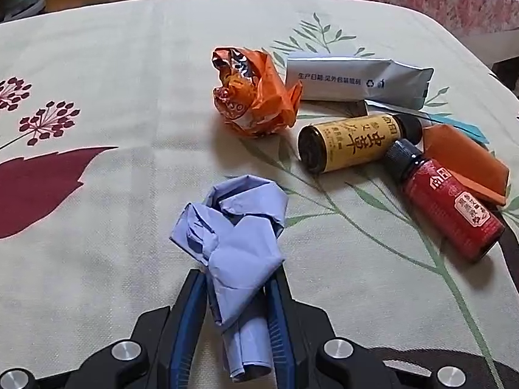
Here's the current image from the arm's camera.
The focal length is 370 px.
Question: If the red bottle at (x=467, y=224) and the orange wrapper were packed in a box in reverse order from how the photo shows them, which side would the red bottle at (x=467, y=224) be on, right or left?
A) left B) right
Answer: A) left

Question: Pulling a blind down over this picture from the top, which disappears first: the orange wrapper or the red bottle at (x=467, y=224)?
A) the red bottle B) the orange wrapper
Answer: B) the orange wrapper

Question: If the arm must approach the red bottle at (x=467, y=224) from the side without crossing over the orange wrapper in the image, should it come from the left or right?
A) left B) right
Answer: B) right

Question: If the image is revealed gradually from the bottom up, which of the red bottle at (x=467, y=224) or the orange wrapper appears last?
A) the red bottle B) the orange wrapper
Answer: B) the orange wrapper

